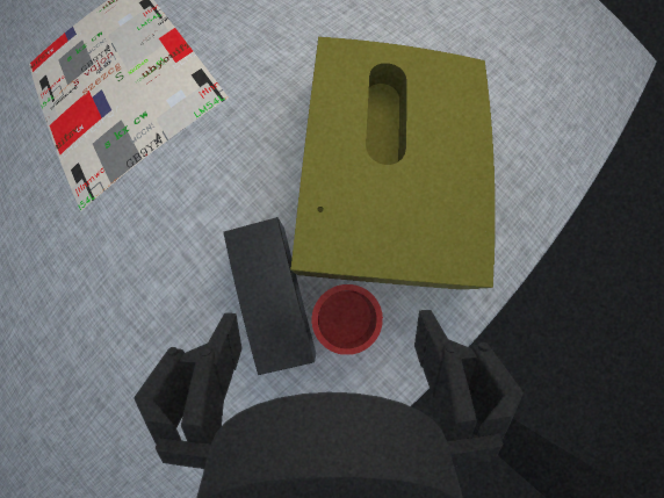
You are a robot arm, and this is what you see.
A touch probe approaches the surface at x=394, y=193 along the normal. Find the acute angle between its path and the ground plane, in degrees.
approximately 90 deg
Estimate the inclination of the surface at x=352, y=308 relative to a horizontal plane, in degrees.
approximately 0 deg
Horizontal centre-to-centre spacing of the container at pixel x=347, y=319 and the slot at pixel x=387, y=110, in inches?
approximately 6.8 inches
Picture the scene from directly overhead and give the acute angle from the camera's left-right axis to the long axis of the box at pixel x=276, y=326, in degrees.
approximately 75 deg
